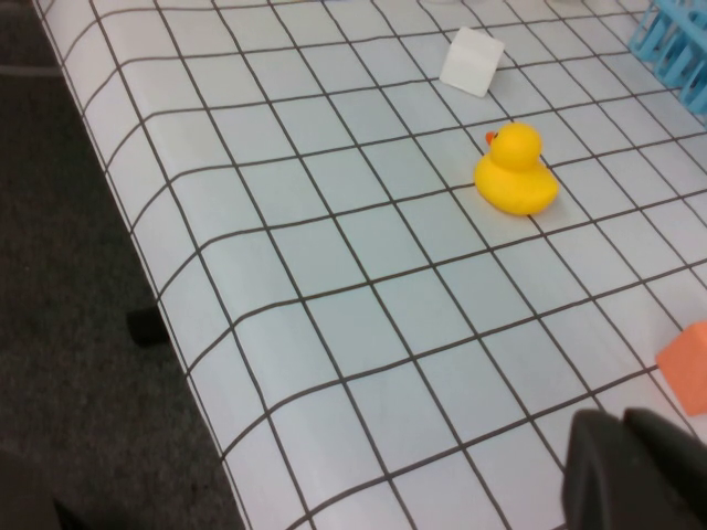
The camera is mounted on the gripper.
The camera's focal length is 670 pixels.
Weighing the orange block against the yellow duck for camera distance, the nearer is the orange block.
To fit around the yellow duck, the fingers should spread 3.9 centimeters.
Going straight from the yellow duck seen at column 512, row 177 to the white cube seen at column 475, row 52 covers 10.9 centimeters.
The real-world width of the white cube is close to 3.4 centimeters.
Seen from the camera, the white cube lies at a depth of 45.2 centimeters.
